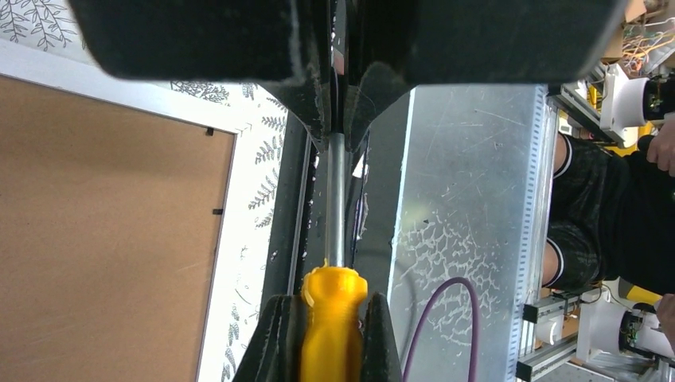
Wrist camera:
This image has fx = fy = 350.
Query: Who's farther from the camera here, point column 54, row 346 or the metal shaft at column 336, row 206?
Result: point column 54, row 346
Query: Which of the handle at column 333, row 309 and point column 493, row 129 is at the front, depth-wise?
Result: the handle at column 333, row 309
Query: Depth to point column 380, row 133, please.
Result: around 380mm
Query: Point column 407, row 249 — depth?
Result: around 419mm
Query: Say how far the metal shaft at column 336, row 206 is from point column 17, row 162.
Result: around 192mm
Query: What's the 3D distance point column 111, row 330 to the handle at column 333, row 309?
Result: around 206mm
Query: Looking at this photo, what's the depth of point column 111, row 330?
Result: around 217mm
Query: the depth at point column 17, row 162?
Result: around 185mm
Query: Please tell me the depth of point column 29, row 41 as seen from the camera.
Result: around 201mm
